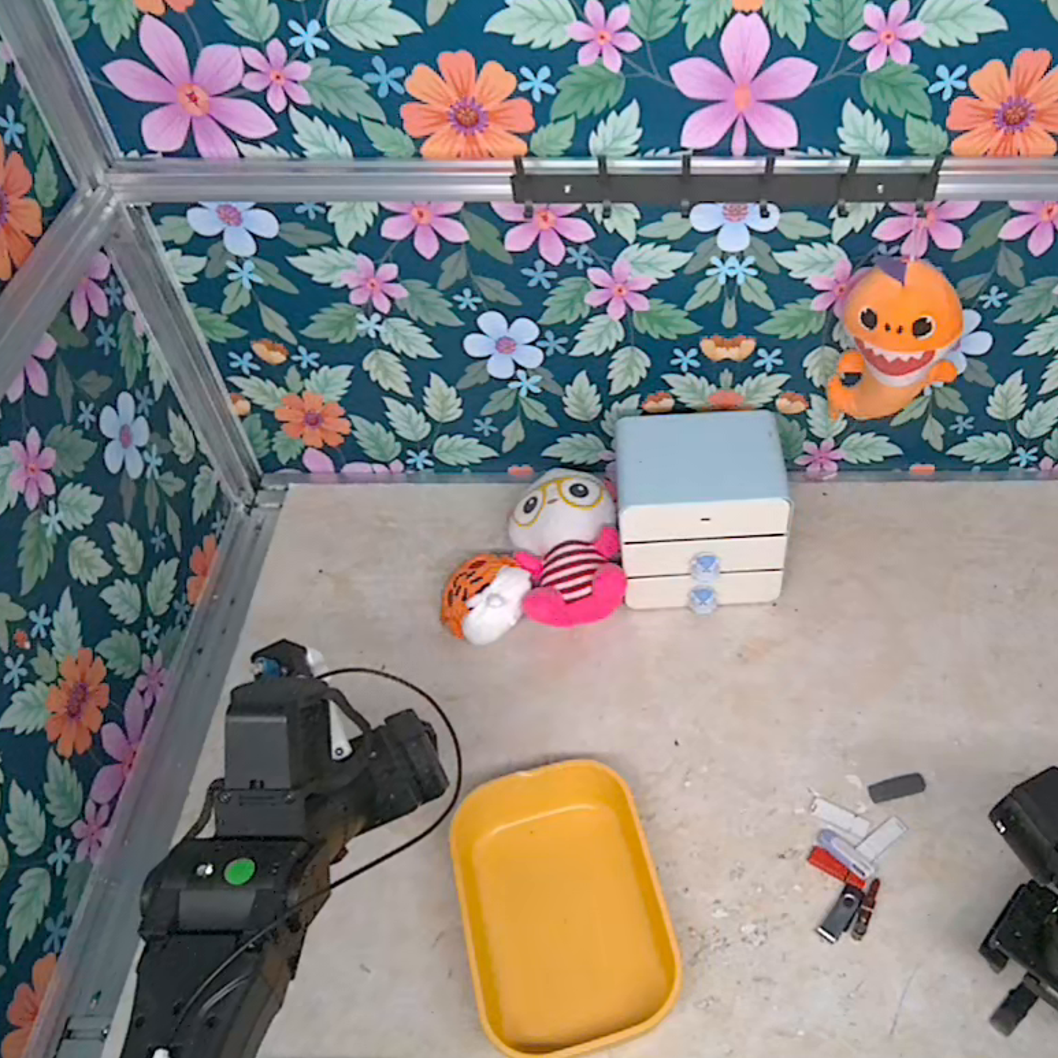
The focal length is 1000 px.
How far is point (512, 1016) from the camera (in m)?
0.830
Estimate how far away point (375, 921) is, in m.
0.886
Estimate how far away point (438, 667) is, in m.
1.077
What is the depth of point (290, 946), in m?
0.539
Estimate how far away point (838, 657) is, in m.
1.069
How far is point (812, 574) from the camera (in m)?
1.141
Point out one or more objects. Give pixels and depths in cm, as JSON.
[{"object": "white usb flash drive", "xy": [828, 816], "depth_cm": 94.7}, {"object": "yellow plastic storage tray", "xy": [571, 947], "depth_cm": 88.0}, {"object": "lilac white usb drive", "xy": [888, 831], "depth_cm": 93.4}, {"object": "red usb flash drive", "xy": [827, 860], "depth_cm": 92.1}, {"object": "pink owl plush toy", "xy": [567, 529], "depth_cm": 108.5}, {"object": "black silver swivel usb drive", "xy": [850, 912], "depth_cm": 88.5}]
